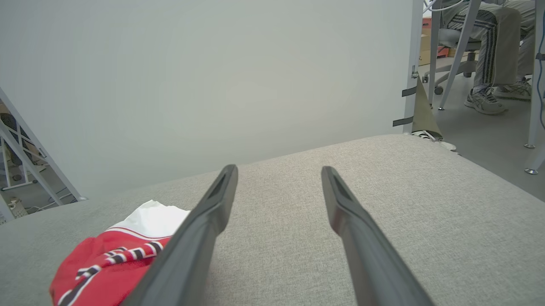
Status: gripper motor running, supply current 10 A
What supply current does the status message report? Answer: The status message reports a supply current of 10 A.
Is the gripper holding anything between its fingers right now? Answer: No, it's empty
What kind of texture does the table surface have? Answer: Fine, speckled and fabric-like
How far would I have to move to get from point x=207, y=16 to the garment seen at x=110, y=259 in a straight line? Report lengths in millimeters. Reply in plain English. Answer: The actual distance between point x=207, y=16 and the garment seen at x=110, y=259 is close to 549 mm.
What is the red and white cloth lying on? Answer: The light beige surface
